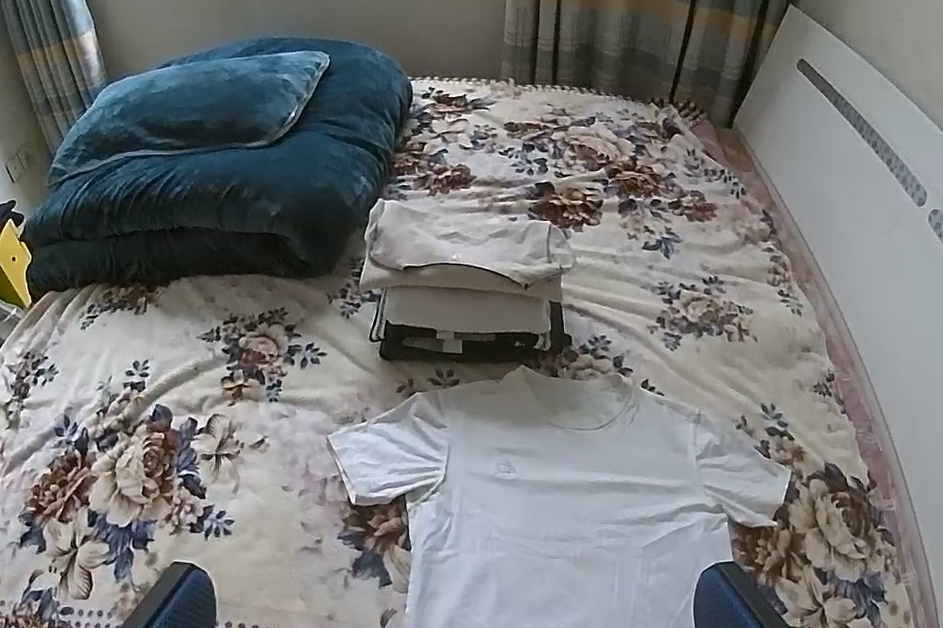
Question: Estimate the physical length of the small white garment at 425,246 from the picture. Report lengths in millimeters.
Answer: About 338 mm, I think.

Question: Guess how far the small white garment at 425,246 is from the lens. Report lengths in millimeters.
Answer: Looks like 861 mm.

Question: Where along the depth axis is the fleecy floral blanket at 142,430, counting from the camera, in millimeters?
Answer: About 853 mm.

